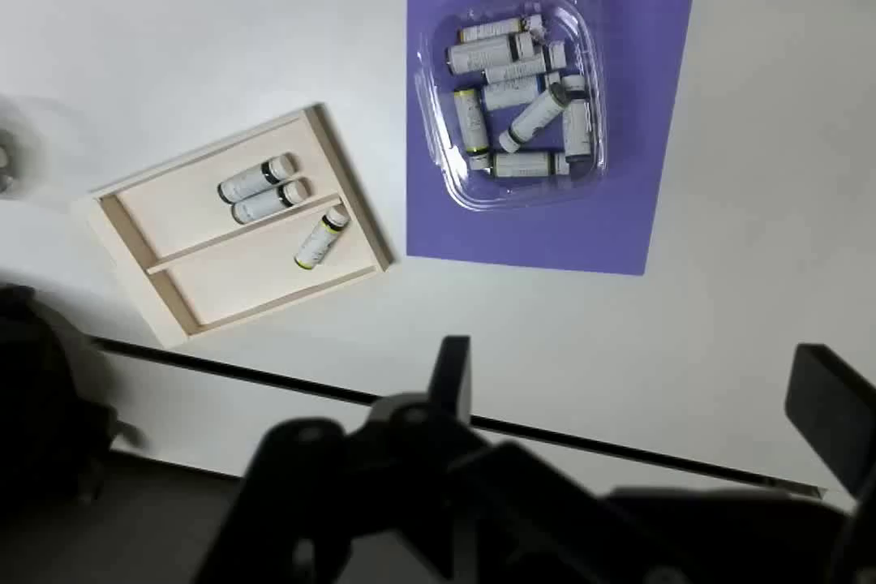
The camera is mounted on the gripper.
Can u tell how long the tray is
a. 29 cm b. 58 cm c. 118 cm
a
How far does the camera sit from the bench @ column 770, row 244?
a. 63 cm b. 98 cm
a
Does the width of the tray exceed 10 cm?
a. Yes b. No
a
